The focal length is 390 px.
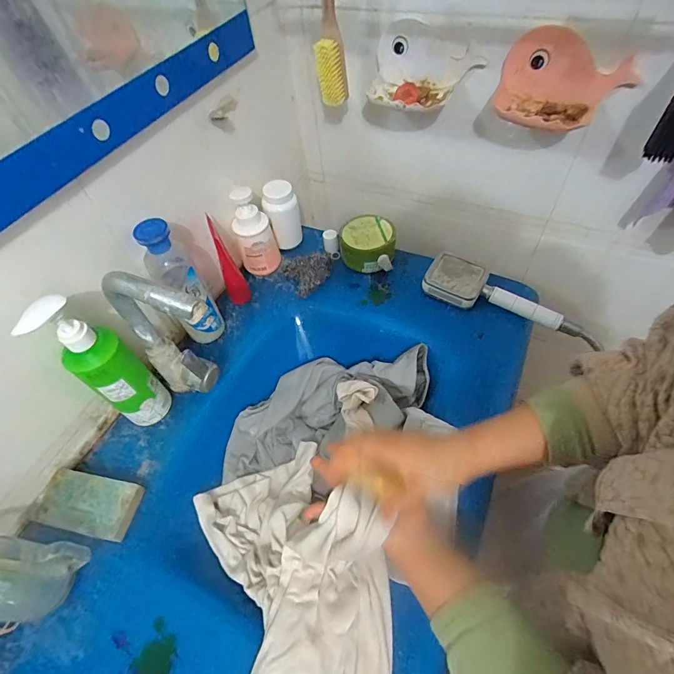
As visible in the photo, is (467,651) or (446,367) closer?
(467,651)

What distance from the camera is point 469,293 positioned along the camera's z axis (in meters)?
0.620

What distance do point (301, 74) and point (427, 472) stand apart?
0.677 meters

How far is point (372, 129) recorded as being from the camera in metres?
0.687

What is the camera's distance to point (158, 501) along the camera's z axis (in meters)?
0.527

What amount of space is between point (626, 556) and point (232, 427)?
51.4cm

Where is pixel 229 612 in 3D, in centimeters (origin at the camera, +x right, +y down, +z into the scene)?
(-12.5, 32.0, 45.1)

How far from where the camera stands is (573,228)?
25.67 inches

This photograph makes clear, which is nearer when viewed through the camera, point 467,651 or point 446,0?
point 467,651

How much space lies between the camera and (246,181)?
66.8 centimetres

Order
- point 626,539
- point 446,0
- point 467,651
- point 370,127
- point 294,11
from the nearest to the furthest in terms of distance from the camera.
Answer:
point 626,539 → point 467,651 → point 446,0 → point 294,11 → point 370,127

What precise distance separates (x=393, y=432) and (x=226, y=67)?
54.3 centimetres

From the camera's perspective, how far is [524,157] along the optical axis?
0.602m

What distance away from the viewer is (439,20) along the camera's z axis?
1.714ft

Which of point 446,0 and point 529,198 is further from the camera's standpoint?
point 529,198

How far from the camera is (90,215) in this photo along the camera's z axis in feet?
1.488

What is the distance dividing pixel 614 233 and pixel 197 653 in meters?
0.816

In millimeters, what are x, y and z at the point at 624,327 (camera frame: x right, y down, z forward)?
(544, -17, 734)

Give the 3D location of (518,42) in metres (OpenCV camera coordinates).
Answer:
(0.234, -0.380, 0.503)

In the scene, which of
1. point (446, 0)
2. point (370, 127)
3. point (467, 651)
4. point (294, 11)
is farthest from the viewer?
point (370, 127)

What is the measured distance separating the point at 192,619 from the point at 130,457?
0.725 ft

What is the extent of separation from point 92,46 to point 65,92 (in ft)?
0.534

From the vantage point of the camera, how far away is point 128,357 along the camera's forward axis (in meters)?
0.493
